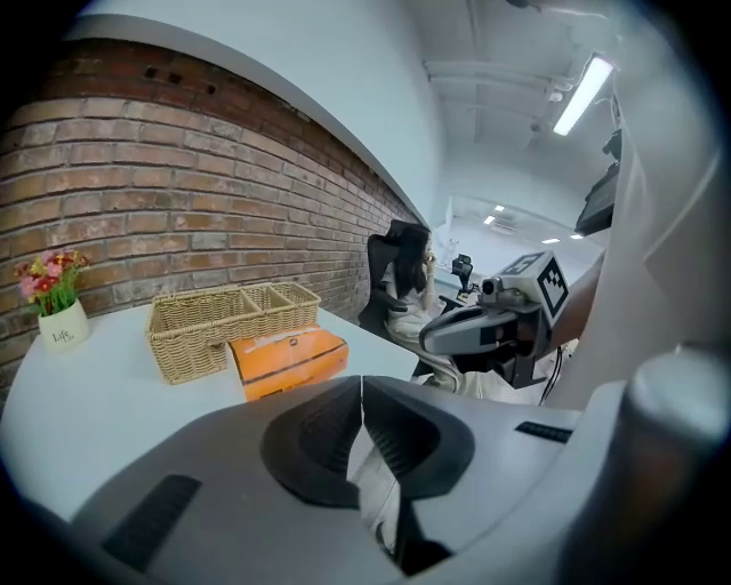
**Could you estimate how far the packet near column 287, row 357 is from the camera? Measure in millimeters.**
roughly 194mm

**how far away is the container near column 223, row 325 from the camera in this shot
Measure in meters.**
roughly 0.202m

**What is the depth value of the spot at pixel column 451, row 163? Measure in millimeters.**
roughly 2313mm

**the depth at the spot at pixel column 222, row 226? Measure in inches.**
roughly 17.0in

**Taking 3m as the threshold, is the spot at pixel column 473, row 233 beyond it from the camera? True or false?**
true

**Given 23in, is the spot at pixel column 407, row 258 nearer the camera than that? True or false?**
false

